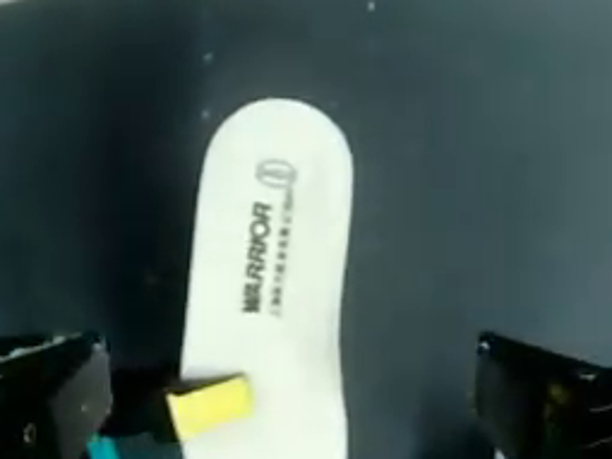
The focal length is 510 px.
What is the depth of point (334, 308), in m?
0.22
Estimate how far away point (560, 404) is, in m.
0.07
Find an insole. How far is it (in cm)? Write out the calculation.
Position in the image: (277, 183)
Edge pixels: (186, 323), (340, 326)
Apparent span = sqrt((340 - 186)**2 + (326 - 323)**2) = 154 px
Physical span ~ 7.0 cm
Distance from the camera = focal length * physical span / apparent span = 510 * 7.0 / 154 = 23.2 cm
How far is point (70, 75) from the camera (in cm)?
37.7
